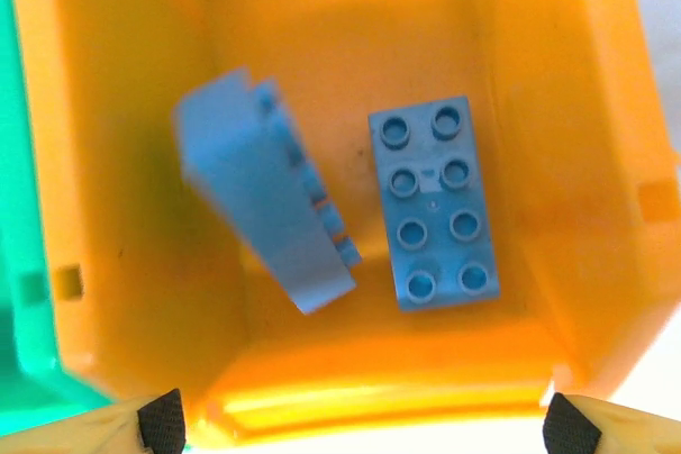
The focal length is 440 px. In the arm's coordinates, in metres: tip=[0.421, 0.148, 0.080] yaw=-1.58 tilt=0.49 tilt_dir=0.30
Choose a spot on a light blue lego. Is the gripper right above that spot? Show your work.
Light blue lego: pixel (423, 144)
Spot straight below the gripper: (377, 382)
Error right in the image ≈ 0.012 m
Error up in the image ≈ 0.068 m
Image right, in the arm's axes = (cos(yaw), sin(yaw)) = (cos(-1.58), sin(-1.58)) = (-0.009, -1.000)
Image up, in the arm's axes = (-sin(yaw), cos(yaw)) = (1.000, -0.009)
Move = error right × image right + error up × image up = 0.012 × (-0.009, -1.000) + 0.068 × (1.000, -0.009) = (0.068, -0.013) m
Target = tip + move = (0.421, 0.148) + (0.068, -0.013) = (0.489, 0.135) m
Length of the move = √(0.068² + (-0.013)²) = 0.069 m
Lined up (within 0.02 m)? 0.069 ≥ 0.02, so no
